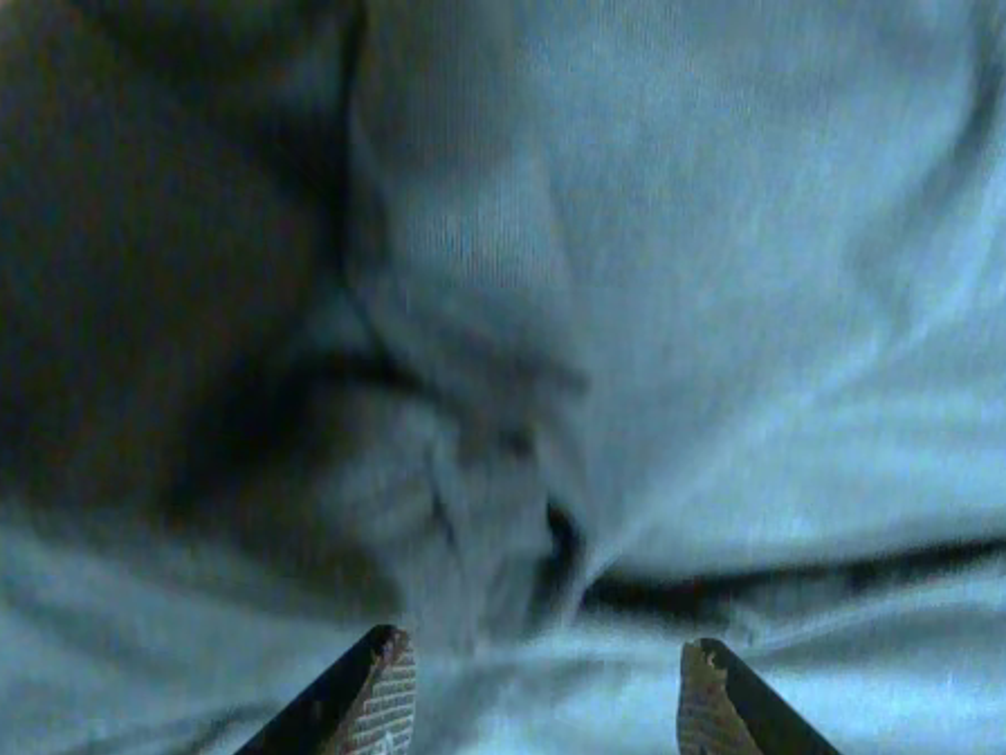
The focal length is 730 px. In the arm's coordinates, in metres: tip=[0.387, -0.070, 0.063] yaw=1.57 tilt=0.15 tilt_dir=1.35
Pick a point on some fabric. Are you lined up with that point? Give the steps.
Fabric: pixel (522, 326)
Going straight down, the gripper lands at: (501, 412)
Error right in the picture ≈ 0.005 m
Error up in the picture ≈ 0.019 m
Picture right, in the arm's axes = (cos(yaw), sin(yaw)) = (cos(1.57), sin(1.57)) = (0.001, 1.000)
Picture up, in the arm's axes = (-sin(yaw), cos(yaw)) = (-1.000, 0.001)
Move = error right * picture right + error up * picture up = 0.005 * (0.001, 1.000) + 0.019 * (-1.000, 0.001) = (-0.019, 0.005) m
Goal = tip + move = (0.387, -0.070) + (-0.019, 0.005) = (0.368, -0.065) m
Distance to move = sqrt((-0.019)^2 + 0.005^2) = 0.01965 m
Lined up (within 0.02 m)? 0.01965 < 0.02, so yes
